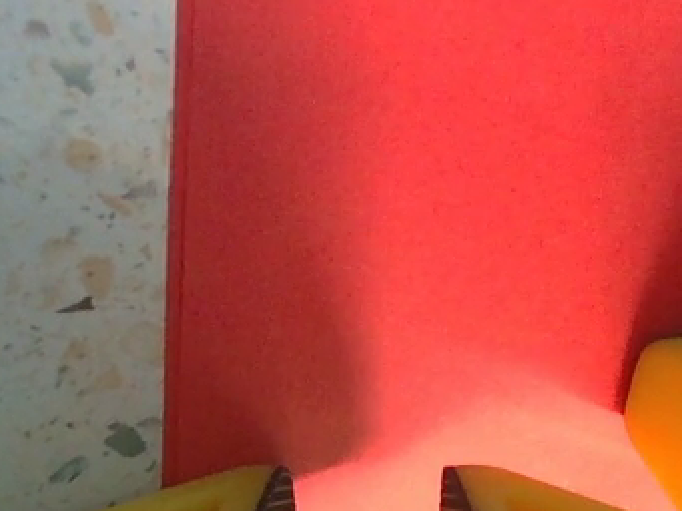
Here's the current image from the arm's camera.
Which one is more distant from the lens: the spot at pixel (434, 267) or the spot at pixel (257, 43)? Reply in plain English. That's the spot at pixel (434, 267).
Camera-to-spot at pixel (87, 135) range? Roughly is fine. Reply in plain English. Maybe 7 cm.
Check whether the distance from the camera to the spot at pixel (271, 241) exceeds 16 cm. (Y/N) N
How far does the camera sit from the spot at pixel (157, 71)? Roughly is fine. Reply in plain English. About 7 cm from the camera.
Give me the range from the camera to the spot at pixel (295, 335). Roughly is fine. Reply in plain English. Roughly 9 cm.
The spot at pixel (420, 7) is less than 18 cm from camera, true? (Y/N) Y
